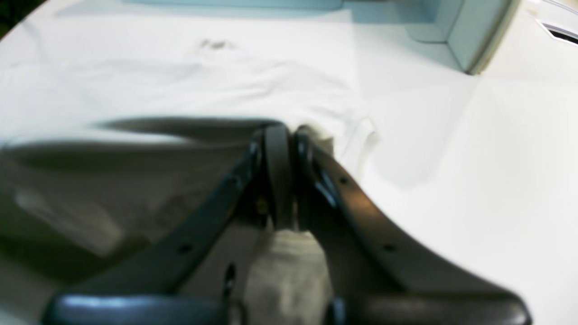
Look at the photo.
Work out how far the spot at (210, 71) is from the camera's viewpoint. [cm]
Around 38.9 cm.
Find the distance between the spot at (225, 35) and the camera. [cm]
Around 46.3 cm.
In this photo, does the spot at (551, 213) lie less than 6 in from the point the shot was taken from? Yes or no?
No.
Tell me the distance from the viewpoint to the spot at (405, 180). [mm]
Around 260 mm.
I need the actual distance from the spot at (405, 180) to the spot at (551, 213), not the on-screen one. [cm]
Around 13.7 cm.
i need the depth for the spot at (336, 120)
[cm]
Around 31.5 cm.
